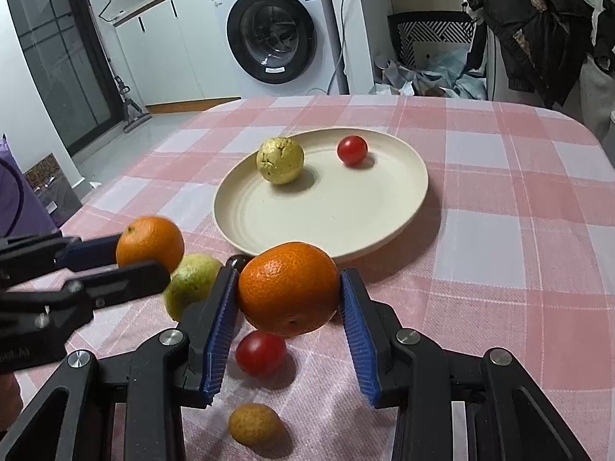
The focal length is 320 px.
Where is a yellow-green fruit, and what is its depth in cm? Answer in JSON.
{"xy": [280, 158], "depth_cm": 29.5}
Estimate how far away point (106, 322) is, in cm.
22.8
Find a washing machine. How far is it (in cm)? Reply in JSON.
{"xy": [286, 2], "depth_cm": 113.9}
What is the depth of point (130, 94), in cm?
215.4
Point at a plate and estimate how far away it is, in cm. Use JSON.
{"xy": [343, 209], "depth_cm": 26.9}
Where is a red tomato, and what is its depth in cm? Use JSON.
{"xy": [260, 354], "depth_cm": 15.9}
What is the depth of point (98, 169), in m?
1.742
